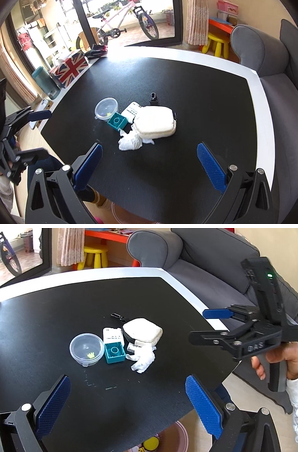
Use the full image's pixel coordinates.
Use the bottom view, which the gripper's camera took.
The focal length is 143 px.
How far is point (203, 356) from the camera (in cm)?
30.9
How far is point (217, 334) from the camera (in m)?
0.14
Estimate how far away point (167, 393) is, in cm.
23.4
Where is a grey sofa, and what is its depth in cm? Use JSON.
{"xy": [208, 255], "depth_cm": 83.6}
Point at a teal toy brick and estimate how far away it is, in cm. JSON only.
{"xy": [115, 352], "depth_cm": 24.2}
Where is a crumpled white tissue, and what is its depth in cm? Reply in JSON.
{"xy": [143, 360], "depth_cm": 24.5}
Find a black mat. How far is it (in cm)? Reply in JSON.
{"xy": [38, 329], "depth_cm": 26.7}
